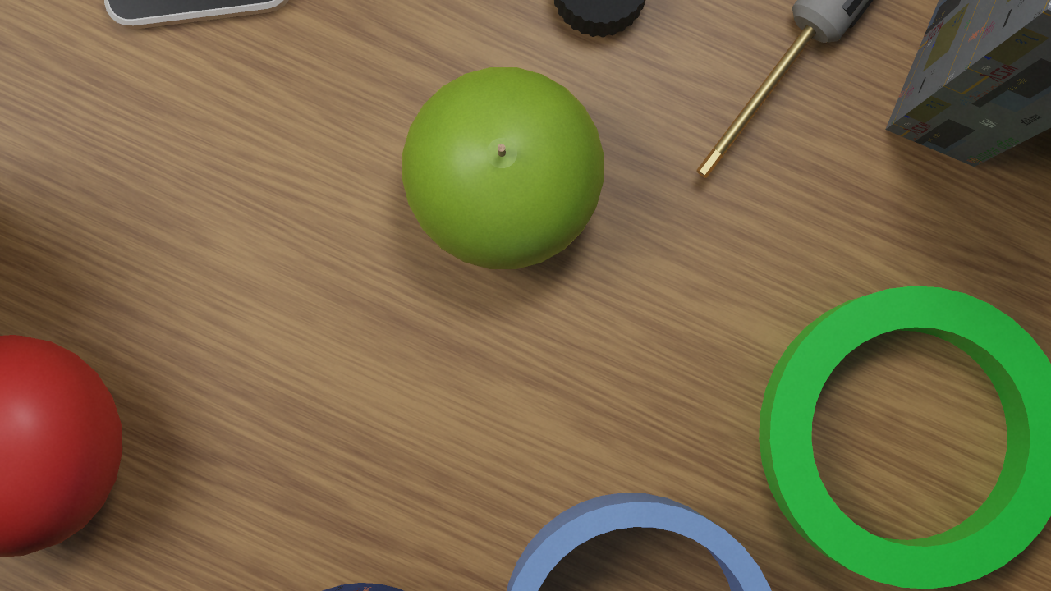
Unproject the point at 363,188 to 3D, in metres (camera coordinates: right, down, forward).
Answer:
(-0.060, -0.039, 0.538)

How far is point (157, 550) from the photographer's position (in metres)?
0.529

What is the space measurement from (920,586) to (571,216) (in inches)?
6.94

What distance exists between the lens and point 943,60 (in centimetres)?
48.3

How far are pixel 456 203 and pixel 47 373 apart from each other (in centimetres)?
14.5

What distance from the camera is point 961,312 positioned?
511mm

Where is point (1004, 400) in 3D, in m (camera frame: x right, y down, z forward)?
(0.173, 0.038, 0.529)

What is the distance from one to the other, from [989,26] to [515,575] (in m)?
0.233

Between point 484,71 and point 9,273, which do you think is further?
point 9,273

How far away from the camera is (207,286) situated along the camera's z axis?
21.09 inches

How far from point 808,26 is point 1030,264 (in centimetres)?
12.0

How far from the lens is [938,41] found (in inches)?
19.93

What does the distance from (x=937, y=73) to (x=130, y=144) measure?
0.944 feet

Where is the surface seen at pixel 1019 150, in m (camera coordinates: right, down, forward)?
(0.182, -0.053, 0.540)

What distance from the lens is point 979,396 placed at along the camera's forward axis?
1.750 ft

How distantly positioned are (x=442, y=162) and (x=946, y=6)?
0.629 feet

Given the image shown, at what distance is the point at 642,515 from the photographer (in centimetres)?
48.2

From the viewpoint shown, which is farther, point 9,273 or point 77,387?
point 9,273

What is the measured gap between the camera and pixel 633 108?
0.541m

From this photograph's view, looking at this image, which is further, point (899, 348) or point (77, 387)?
point (899, 348)

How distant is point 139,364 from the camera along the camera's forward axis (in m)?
0.534
